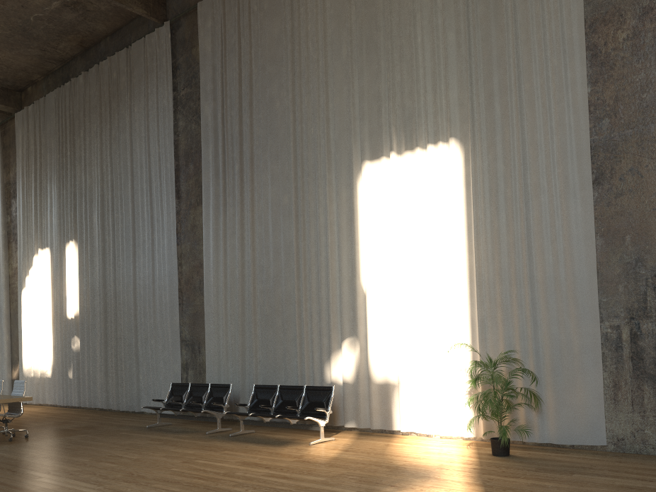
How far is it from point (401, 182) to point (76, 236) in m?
10.1

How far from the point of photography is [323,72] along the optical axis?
11156 mm

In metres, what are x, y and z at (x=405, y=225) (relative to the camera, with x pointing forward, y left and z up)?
(9.80, -1.21, 0.30)

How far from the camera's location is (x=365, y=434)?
977cm

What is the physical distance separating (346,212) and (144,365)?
6580mm

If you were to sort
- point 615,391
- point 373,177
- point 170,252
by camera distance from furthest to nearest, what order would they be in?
1. point 170,252
2. point 373,177
3. point 615,391

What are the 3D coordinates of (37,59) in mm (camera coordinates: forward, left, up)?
(17370, 7761, 4939)

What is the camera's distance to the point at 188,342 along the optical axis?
1326cm

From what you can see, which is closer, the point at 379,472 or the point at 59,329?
the point at 379,472

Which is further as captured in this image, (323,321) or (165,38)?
(165,38)

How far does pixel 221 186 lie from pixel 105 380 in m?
5.98

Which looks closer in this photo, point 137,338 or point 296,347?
point 296,347

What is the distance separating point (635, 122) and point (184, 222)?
9055 mm

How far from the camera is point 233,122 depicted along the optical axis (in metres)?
12.7

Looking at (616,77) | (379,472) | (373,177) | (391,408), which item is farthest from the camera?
(373,177)

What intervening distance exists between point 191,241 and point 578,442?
8.82 m

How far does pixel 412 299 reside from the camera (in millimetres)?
9532

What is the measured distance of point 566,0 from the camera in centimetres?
855

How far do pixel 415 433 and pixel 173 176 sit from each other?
25.7ft

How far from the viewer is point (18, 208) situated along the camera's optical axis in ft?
61.2

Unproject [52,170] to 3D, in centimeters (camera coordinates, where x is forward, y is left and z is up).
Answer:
(1747, 758, 206)

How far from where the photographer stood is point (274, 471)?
7.06 m

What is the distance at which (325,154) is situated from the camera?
10.9 metres
